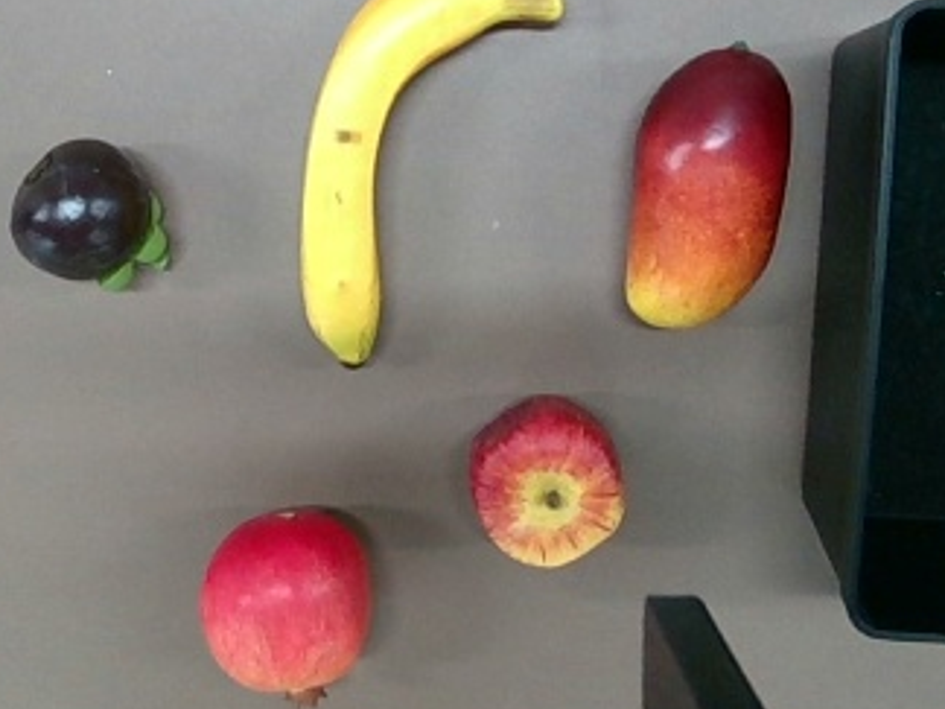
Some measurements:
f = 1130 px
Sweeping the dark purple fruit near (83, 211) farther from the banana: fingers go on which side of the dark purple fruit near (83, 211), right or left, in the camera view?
right
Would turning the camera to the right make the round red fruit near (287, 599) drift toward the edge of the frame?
yes
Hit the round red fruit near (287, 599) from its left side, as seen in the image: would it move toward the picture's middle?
yes
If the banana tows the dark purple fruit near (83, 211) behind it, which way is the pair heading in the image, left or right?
right
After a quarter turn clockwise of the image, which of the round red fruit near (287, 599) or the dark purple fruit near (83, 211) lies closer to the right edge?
the dark purple fruit
